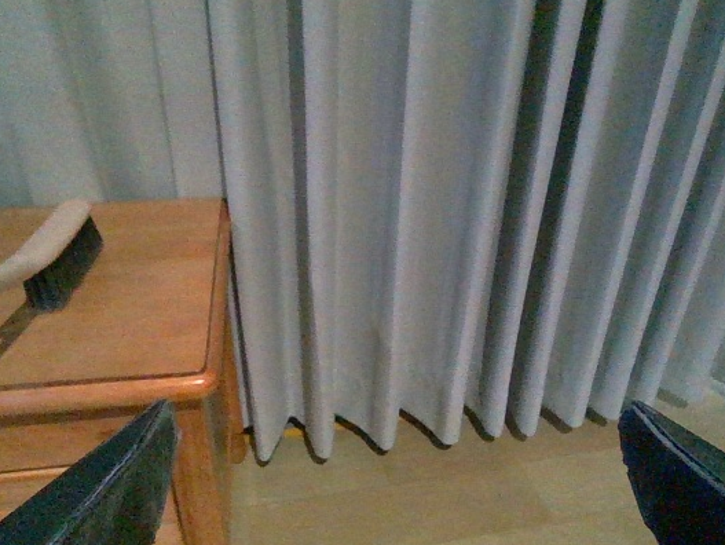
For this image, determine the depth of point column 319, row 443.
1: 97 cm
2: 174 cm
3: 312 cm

1

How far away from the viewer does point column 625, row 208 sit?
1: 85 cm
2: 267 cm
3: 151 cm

1

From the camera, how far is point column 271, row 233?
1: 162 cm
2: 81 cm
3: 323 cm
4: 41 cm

2

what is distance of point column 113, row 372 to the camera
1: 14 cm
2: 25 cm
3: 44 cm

3

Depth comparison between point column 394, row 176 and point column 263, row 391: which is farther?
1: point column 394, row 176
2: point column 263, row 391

2

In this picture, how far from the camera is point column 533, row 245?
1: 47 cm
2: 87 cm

2

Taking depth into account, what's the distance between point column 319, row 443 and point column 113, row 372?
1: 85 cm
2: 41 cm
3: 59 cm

3

